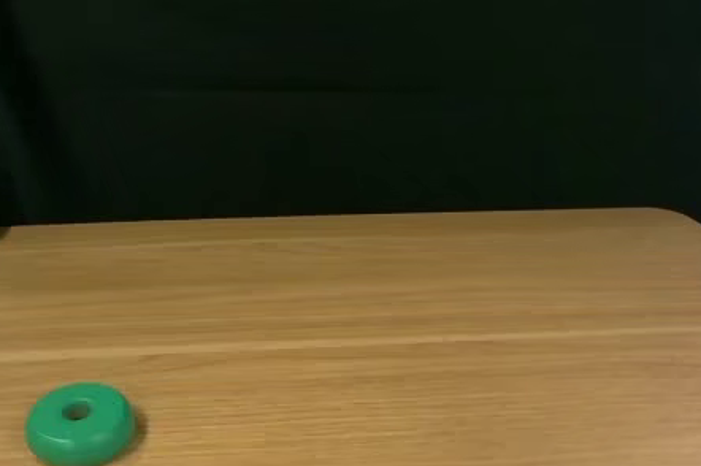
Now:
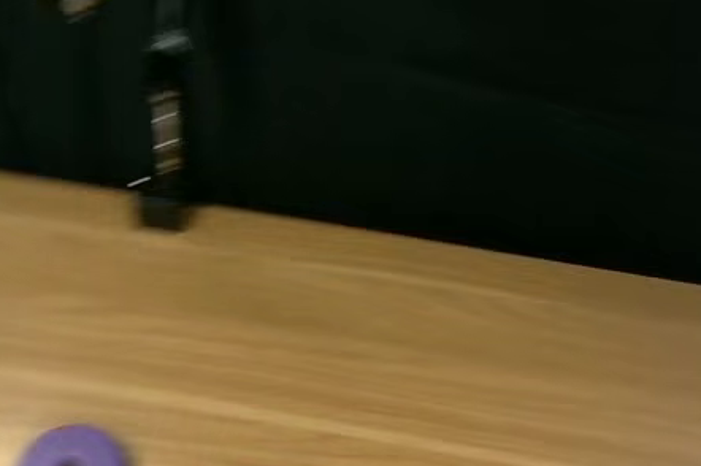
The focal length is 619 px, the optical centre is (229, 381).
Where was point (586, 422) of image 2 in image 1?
[423, 306]
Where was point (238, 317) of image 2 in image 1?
[45, 291]
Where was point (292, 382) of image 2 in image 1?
[107, 325]
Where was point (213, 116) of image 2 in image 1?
[17, 170]
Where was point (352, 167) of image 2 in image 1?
[162, 195]
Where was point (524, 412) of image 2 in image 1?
[359, 309]
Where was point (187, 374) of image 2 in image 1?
out of view
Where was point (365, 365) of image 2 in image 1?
[186, 302]
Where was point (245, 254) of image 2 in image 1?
[52, 250]
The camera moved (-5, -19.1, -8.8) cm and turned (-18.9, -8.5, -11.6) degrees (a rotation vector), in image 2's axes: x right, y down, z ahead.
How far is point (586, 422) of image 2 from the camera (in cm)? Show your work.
Match in image 1: (423, 306)
Lens distortion: small
Corrected for the turn = (423, 306) rotated by (18.9, 8.5, 11.6) degrees = (590, 130)
Parallax in y = 130 - 422 = -292 px
Pixels from centre = 130 - 381 = -251 px
Depth = (focal length * move down - pixels from centre * move ahead) / parallax = (619 * (-19.1) - (-251) * (-8.8)) / (-292) = (-11822.9 - 2208.8) / (-292) = -14031.7 / (-292) = 48.1 cm
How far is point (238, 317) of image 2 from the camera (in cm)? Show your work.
Match in image 1: (45, 291)
Lens distortion: small
Corrected for the turn = (45, 291) rotated by (18.9, 8.5, 11.6) degrees = (171, 40)
Parallax in y = 40 - 317 = -277 px
Pixels from centre = 40 - 381 = -341 px
Depth = (focal length * move down - pixels from centre * move ahead) / parallax = (619 * (-19.1) - (-341) * (-8.8)) / (-277) = (-11822.9 - 3000.8) / (-277) = -14823.7 / (-277) = 53.5 cm
